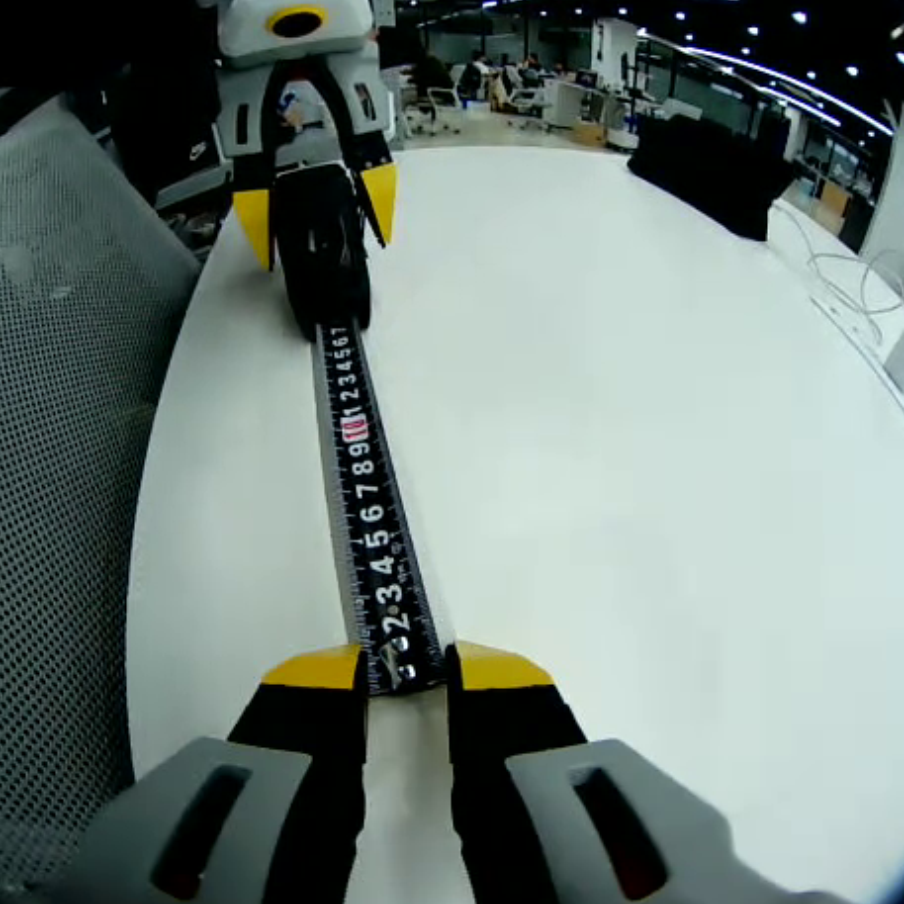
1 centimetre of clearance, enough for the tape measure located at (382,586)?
no

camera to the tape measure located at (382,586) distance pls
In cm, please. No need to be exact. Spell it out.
thirteen centimetres

